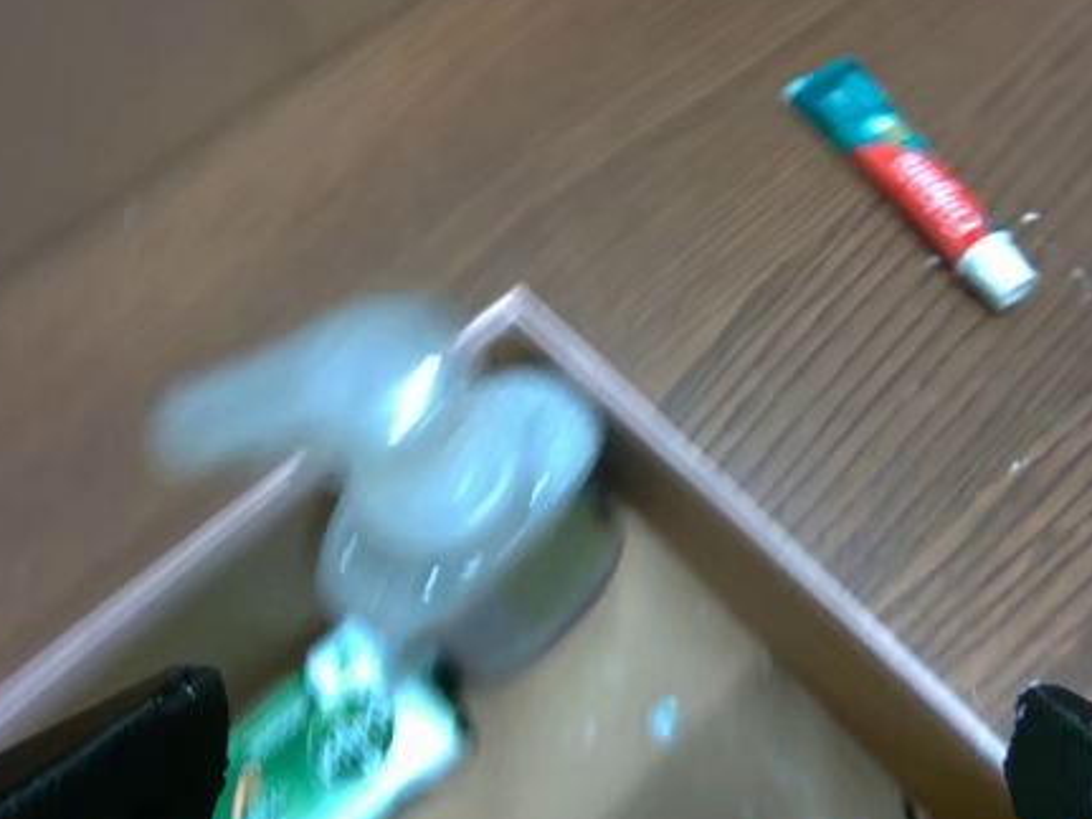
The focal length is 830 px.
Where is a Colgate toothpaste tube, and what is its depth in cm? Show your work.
Location: (839, 95)
Endpoints: (894, 204), (940, 160)
Size in the image = sqrt((940 - 894)^2 + (204 - 160)^2) = 64 px
True size ≈ 2.6 cm
Depth = focal length * true size / size in the image = 830 * 2.6 / 64 = 33.7 cm
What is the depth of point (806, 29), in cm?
40.2
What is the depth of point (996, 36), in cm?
39.0
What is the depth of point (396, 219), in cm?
37.7
